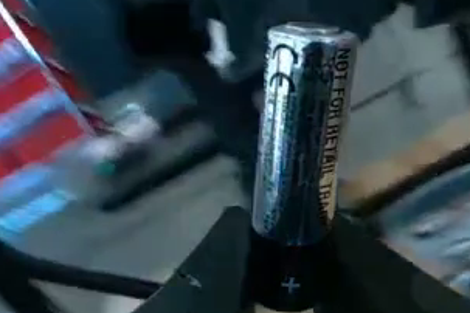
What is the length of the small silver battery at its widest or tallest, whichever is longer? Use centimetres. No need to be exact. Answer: ~4 centimeters
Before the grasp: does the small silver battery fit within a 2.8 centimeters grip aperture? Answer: yes
